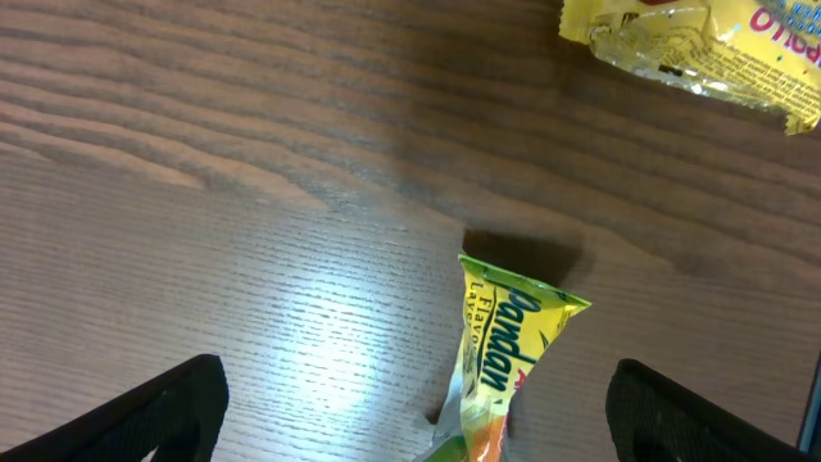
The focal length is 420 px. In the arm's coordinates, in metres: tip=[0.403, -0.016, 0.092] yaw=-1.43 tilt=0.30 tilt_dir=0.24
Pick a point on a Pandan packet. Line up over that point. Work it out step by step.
Pandan packet: at (517, 309)
Where the gripper would land: (418, 269)
Offset right in the image ≈ 0.040 m
Offset up in the image ≈ -0.009 m
Image right, in the arm's axes = (cos(yaw), sin(yaw)) = (cos(-1.43), sin(-1.43)) = (0.140, -0.990)
Image up, in the arm's axes = (-sin(yaw), cos(yaw)) = (0.990, 0.140)
Move = offset right * image right + offset up * image up = 0.040 * (0.140, -0.990) + (-0.009) * (0.990, 0.140) = (-0.003, -0.041) m
Target = tip + move = (0.403, -0.016) + (-0.003, -0.041) = (0.400, -0.057) m
Length of the move = sqrt((-0.003)^2 + (-0.041)^2) = 0.041 m
Lined up before the move (within 0.02 m)? 0.041 >= 0.02, so no
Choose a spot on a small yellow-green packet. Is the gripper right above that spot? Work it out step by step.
Small yellow-green packet: at (731, 50)
Where the gripper would land: (418, 269)
Offset right in the image ≈ 0.114 m
Offset up in the image ≈ 0.091 m
Image right, in the arm's axes = (cos(yaw), sin(yaw)) = (cos(-1.43), sin(-1.43)) = (0.140, -0.990)
Image up, in the arm's axes = (-sin(yaw), cos(yaw)) = (0.990, 0.140)
Move = offset right * image right + offset up * image up = 0.114 * (0.140, -0.990) + 0.091 * (0.990, 0.140) = (0.106, -0.100) m
Target = tip + move = (0.403, -0.016) + (0.106, -0.100) = (0.509, -0.116) m
Length of the move = sqrt(0.106^2 + (-0.100)^2) = 0.146 m
Lined up (within 0.02 m)? 0.146 >= 0.02, so no
